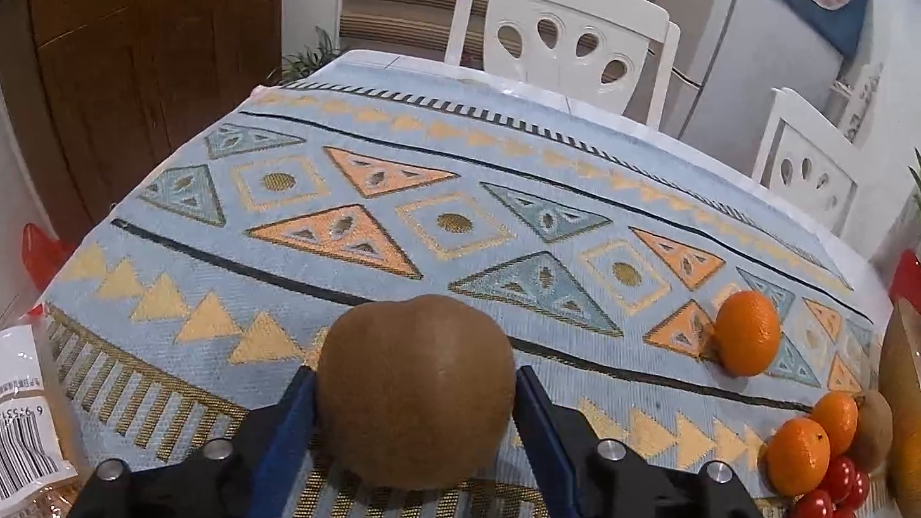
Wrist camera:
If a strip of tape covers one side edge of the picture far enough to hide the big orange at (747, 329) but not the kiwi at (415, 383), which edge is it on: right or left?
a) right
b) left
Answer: a)
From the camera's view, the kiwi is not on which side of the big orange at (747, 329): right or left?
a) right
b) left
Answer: a)
